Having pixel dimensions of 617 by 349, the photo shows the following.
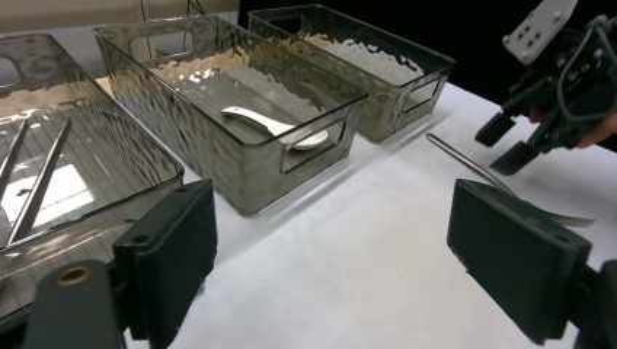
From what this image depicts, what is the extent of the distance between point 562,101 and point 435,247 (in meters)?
0.173

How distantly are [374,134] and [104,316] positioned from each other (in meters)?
0.350

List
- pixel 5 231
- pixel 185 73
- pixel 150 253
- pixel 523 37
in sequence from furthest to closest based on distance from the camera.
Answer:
pixel 185 73 > pixel 523 37 > pixel 5 231 > pixel 150 253

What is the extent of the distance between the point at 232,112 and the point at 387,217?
211mm

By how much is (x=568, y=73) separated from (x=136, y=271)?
0.358 meters

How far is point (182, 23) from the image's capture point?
0.396 meters

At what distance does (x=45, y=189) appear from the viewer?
0.257 m

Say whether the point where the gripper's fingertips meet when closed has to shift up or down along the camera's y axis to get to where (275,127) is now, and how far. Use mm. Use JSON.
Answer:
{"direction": "up", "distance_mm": 61}

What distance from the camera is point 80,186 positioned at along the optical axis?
10.42 inches

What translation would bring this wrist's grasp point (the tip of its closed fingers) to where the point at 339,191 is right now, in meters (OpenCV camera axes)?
(0.021, 0.009, 0.197)

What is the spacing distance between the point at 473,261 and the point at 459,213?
0.013 meters

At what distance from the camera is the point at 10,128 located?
0.307 meters

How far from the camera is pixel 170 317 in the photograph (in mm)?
69

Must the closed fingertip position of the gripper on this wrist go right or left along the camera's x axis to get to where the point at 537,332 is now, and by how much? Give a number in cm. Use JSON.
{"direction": "right", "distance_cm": 3.8}

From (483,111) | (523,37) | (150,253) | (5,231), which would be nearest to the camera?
(150,253)

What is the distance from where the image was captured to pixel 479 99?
0.530 metres

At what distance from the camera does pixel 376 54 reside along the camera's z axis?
0.494 m

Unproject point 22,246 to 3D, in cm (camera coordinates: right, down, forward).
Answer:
(-12.9, 3.2, 14.1)

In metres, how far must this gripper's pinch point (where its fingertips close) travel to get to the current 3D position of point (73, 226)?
0.131

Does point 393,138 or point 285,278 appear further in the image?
point 393,138

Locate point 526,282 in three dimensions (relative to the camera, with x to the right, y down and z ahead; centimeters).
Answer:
(4.6, 2.3, 6.7)

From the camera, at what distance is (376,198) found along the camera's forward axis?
31.0 centimetres

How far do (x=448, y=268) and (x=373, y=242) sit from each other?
0.065m

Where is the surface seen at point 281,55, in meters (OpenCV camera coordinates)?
(-0.032, -0.139, 0.367)

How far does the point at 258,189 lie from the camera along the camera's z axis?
25.4 cm

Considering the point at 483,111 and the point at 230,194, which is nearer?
the point at 230,194
